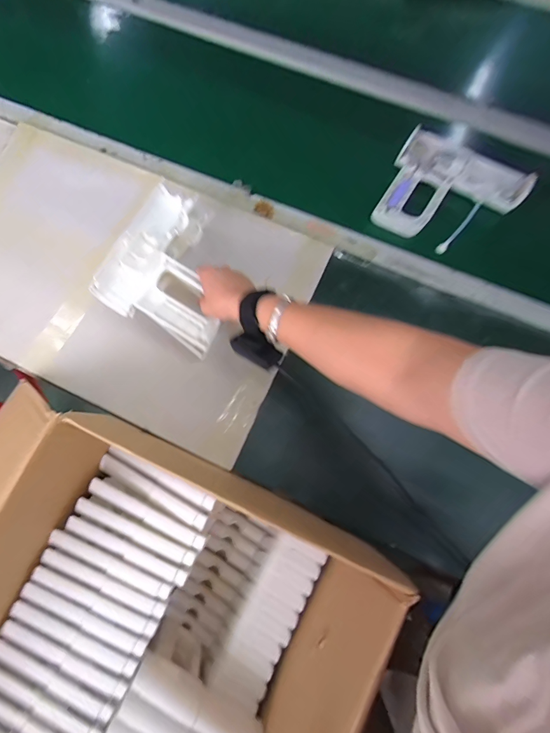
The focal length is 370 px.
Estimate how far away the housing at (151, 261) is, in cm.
53.4
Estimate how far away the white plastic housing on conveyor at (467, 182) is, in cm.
62.6
